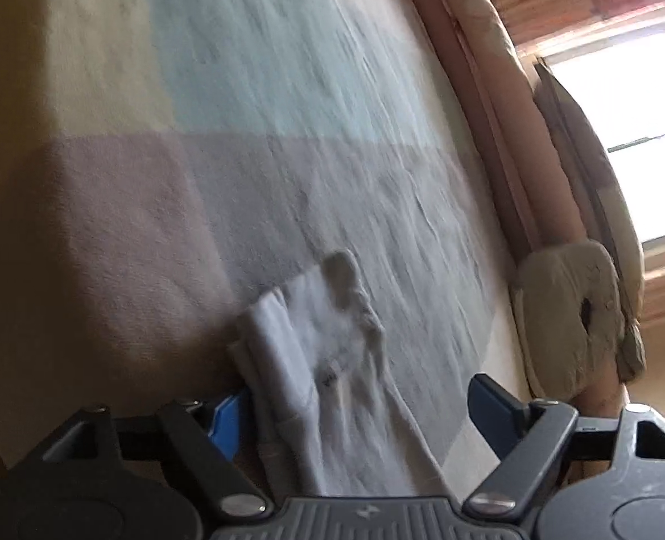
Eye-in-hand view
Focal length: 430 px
The surface at (x=70, y=258) and the garment at (x=316, y=329): distance (centimetres)? Leave out the unit.
=> 9.8
Which is the more faraway one, the surface at (x=250, y=260) or the surface at (x=309, y=163)?
=> surface at (x=309, y=163)
Is it the case that the surface at (x=462, y=490) lies farther from the camera than the garment at (x=316, y=329)?
=> yes
Where along the depth axis is the surface at (x=457, y=108), counting from the camera (centimetres)? Leave out the unit.
=> 80.7
Kindly provide the distance between the surface at (x=309, y=163) and the surface at (x=457, y=108). Give it in centimetres. Leave out the unit.
=> 69.1
